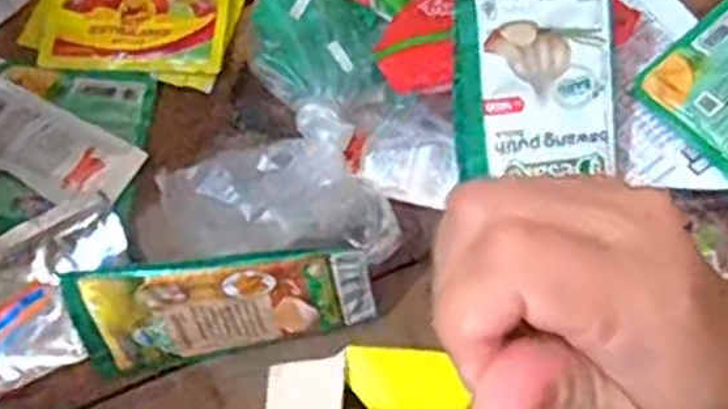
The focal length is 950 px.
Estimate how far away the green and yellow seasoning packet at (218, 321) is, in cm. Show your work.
Opposite edges: (75, 327), (374, 294)
Actual size ~ 10.9 cm
Apparent size = sqrt((374 - 75)**2 + (327 - 294)**2) = 301 px
Depth = focal length * actual size / apparent size = 950 * 10.9 / 301 = 34.4 cm
